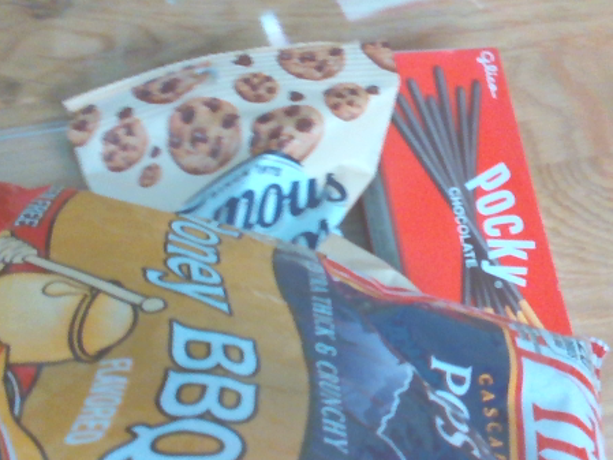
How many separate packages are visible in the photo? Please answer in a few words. Three packages
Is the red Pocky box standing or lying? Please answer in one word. Lying
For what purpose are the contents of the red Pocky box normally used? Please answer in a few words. Eating as a snack
If you measured straight from the cookie packet at 210,113 to the point at 105,180 with a ruler, what would you get? (Unit: centimetres) Just the number. 4.5
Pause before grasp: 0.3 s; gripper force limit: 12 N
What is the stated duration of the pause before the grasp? The pause before the grasp is 0.3 s.
